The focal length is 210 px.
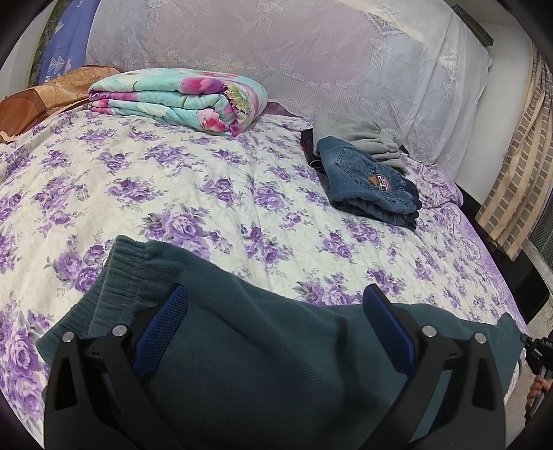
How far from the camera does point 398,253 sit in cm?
27.6

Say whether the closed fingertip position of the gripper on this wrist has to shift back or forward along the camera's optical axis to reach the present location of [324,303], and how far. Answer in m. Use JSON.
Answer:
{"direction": "forward", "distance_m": 0.041}

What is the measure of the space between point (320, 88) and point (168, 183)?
725 millimetres

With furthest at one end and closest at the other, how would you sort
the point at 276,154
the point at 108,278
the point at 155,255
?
the point at 276,154
the point at 155,255
the point at 108,278

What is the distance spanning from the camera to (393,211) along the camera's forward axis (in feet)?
1.115

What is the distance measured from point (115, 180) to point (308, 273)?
220mm

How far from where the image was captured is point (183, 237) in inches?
5.73

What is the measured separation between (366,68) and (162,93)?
71.9cm

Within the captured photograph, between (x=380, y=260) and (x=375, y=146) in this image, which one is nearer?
(x=380, y=260)

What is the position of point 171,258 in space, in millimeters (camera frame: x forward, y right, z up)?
(103, -55, -16)

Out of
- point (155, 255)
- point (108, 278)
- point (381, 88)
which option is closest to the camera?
point (108, 278)

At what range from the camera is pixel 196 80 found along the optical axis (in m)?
0.337

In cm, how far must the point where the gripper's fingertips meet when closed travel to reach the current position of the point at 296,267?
6.8

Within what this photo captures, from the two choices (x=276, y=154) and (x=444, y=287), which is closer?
(x=444, y=287)

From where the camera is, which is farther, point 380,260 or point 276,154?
point 276,154

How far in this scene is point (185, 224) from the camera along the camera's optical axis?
0.156 meters

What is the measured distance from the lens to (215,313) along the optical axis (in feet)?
0.328

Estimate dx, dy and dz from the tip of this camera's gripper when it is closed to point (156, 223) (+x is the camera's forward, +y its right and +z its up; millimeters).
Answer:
(21, -94, 38)

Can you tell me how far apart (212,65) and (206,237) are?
0.778 metres

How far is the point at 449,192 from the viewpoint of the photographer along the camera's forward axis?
70.1 cm

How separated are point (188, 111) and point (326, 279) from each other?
391 millimetres

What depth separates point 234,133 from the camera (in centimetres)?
39.2

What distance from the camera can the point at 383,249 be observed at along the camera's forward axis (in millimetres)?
274

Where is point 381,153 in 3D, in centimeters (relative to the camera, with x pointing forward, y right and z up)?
(45.6, 26.5, 18.4)

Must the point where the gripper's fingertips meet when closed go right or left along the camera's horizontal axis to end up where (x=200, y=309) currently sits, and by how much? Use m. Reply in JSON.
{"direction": "left", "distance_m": 0.038}

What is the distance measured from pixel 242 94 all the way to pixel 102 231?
38.4 centimetres

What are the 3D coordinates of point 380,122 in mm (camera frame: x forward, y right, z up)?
(695, 421, 418)
